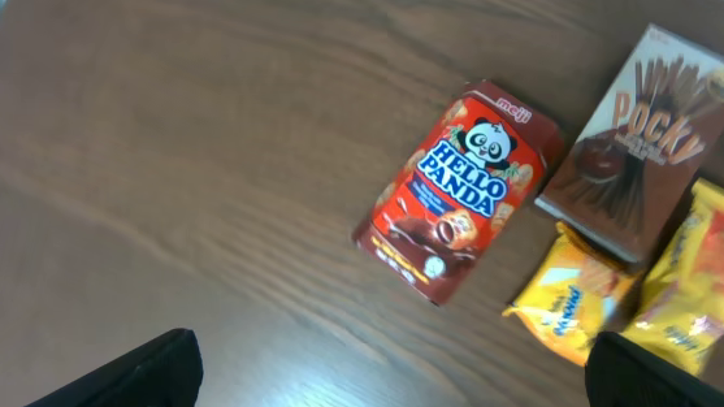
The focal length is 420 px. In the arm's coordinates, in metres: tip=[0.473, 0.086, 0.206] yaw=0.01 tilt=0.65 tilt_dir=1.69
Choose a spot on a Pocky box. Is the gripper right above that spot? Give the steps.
Pocky box: at (666, 109)
Where the gripper would land: (412, 304)
Error right in the picture ~ 0.171 m
Error up in the picture ~ 0.130 m
Picture right, in the arm's axes = (cos(yaw), sin(yaw)) = (cos(0.01), sin(0.01)) = (1.000, 0.010)
Picture up, in the arm's axes = (-sin(yaw), cos(yaw)) = (-0.010, 1.000)
Move = error right * picture right + error up * picture up = 0.171 * (1.000, 0.010) + 0.130 * (-0.010, 1.000) = (0.170, 0.132) m
Target = tip + move = (0.473, 0.086) + (0.170, 0.132) = (0.643, 0.218) m
Distance to move = sqrt(0.170**2 + 0.132**2) = 0.215 m
Lined up (within 0.02 m)? 0.215 >= 0.02, so no
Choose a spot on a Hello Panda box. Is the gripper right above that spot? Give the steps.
Hello Panda box: at (475, 168)
Where the gripper would land: (412, 304)
Error right in the picture ~ 0.042 m
Error up in the picture ~ 0.089 m
Picture right, in the arm's axes = (cos(yaw), sin(yaw)) = (cos(0.01), sin(0.01)) = (1.000, 0.010)
Picture up, in the arm's axes = (-sin(yaw), cos(yaw)) = (-0.010, 1.000)
Move = error right * picture right + error up * picture up = 0.042 * (1.000, 0.010) + 0.089 * (-0.010, 1.000) = (0.041, 0.089) m
Target = tip + move = (0.473, 0.086) + (0.041, 0.089) = (0.514, 0.175) m
Distance to move = sqrt(0.041**2 + 0.089**2) = 0.098 m
Lined up (within 0.02 m)? 0.098 >= 0.02, so no
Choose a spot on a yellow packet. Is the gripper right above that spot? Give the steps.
Yellow packet: at (694, 289)
Where the gripper would land: (412, 304)
Error right in the picture ~ 0.176 m
Error up in the picture ~ 0.012 m
Picture right, in the arm's axes = (cos(yaw), sin(yaw)) = (cos(0.01), sin(0.01)) = (1.000, 0.010)
Picture up, in the arm's axes = (-sin(yaw), cos(yaw)) = (-0.010, 1.000)
Move = error right * picture right + error up * picture up = 0.176 * (1.000, 0.010) + 0.012 * (-0.010, 1.000) = (0.176, 0.014) m
Target = tip + move = (0.473, 0.086) + (0.176, 0.014) = (0.649, 0.100) m
Distance to move = sqrt(0.176**2 + 0.014**2) = 0.177 m
Lined up (within 0.02 m)? 0.177 >= 0.02, so no
